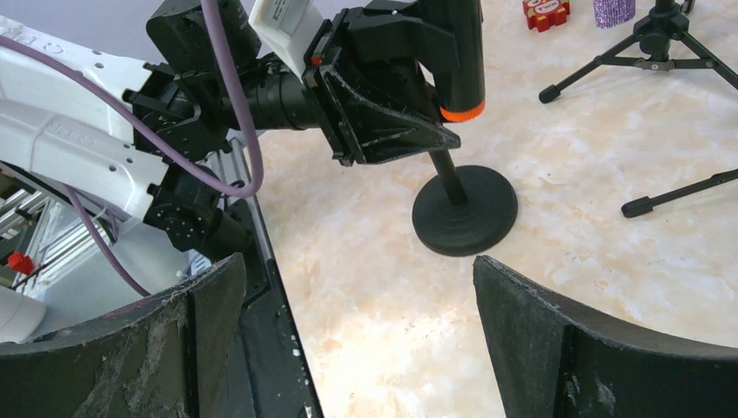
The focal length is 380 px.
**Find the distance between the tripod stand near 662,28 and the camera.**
Roughly 13.6in.

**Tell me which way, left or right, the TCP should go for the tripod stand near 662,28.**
For the tripod stand near 662,28, it's right.

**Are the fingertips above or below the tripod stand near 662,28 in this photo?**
In the photo, the fingertips are below the tripod stand near 662,28.

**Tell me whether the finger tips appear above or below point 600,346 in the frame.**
The finger tips appear above point 600,346 in the frame.

